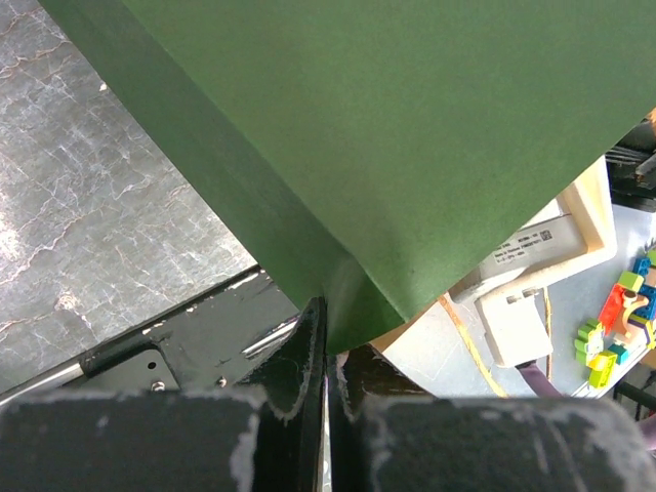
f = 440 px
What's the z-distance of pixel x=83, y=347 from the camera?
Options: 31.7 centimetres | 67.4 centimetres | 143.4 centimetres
31.7 centimetres
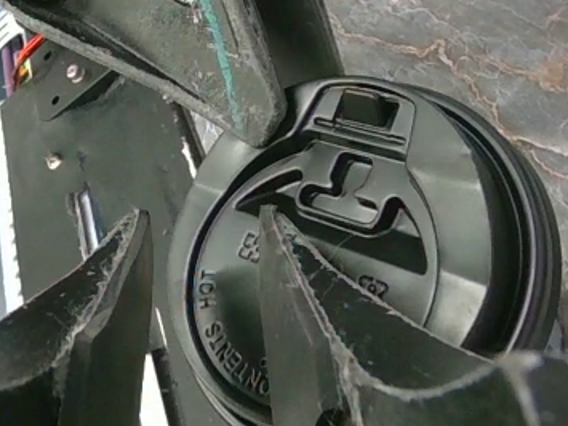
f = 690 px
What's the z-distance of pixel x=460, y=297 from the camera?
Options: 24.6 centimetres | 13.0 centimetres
13.0 centimetres
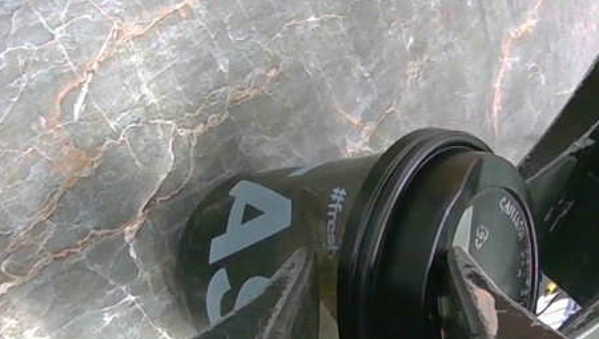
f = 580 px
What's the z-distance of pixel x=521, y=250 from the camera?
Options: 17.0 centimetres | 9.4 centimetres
17.0 centimetres
